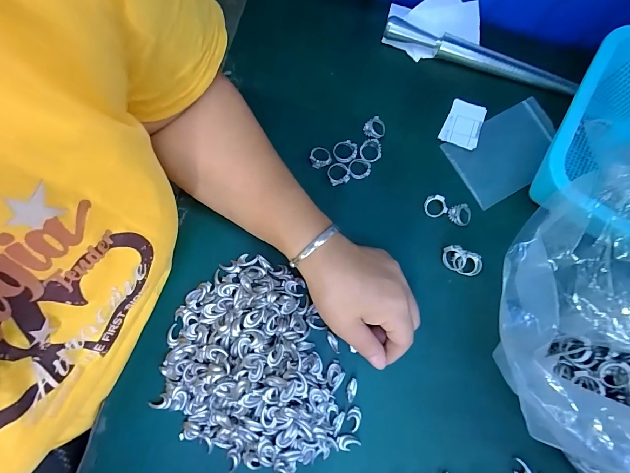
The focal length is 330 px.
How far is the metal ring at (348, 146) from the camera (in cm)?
33.8
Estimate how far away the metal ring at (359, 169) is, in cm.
33.4
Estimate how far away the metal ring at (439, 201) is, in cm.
33.0
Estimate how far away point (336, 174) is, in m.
0.330
